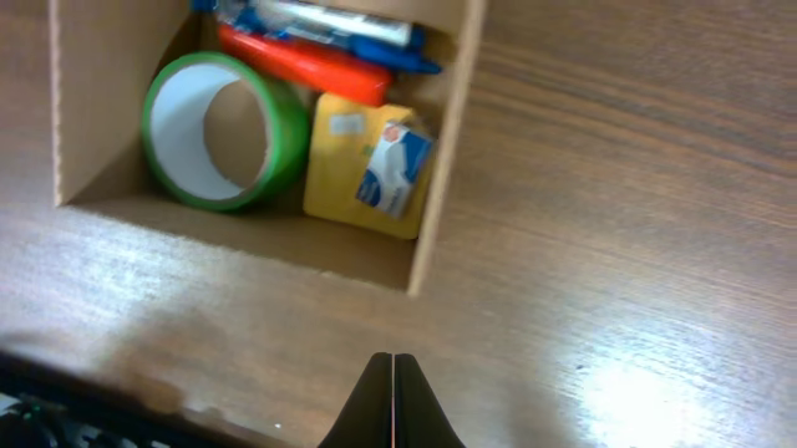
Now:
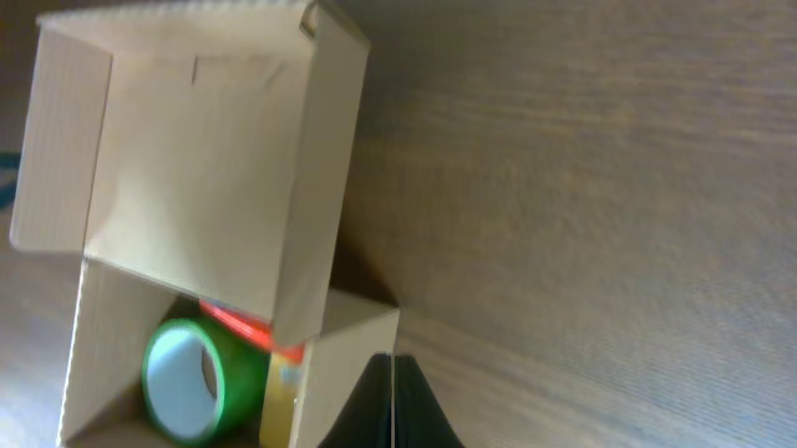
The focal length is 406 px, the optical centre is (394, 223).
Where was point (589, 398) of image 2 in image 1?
[678, 109]
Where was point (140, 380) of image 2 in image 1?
[141, 139]
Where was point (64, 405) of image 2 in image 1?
[57, 150]
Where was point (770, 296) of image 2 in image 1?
out of view
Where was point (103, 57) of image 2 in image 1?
out of view
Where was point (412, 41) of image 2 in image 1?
out of view
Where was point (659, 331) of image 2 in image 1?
[760, 31]
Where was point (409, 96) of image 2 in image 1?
out of view
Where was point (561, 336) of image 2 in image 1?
[659, 49]
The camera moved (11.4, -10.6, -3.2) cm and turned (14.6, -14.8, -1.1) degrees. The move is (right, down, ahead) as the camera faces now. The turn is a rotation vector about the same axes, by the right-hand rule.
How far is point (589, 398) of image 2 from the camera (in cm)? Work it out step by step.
Match in image 1: (678, 109)
Lens distortion: small
Without the rotation = (678, 109) rotated by (-14.6, 14.8, 1.1) degrees = (857, 208)
Disparity in x = 857 − 589 = 268 px
Pixels from centre = 857 − 394 = 463 px
Depth = (focal length × move right − pixels from centre × move ahead) ÷ disparity = (406 × 11.4 − 463 × (-3.2)) ÷ 268 = (4628.4 − (-1481.6)) ÷ 268 = 6110 ÷ 268 = 22.8 cm
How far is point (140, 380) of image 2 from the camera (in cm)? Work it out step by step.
Match in image 1: (141, 139)
Lens distortion: small
Without the rotation = (141, 139) rotated by (-14.6, 14.8, 1.1) degrees = (273, 244)
Disparity in y = 244 − 380 = -136 px
Pixels from centre = 244 − 223 = 21 px
Depth = (focal length × move down − pixels from centre × move ahead) ÷ disparity = (406 × (-10.6) − 21 × (-3.2)) ÷ (-136) = (-4303.6 − (-67.2)) ÷ (-136) = -4236.4 ÷ (-136) = 31.1 cm
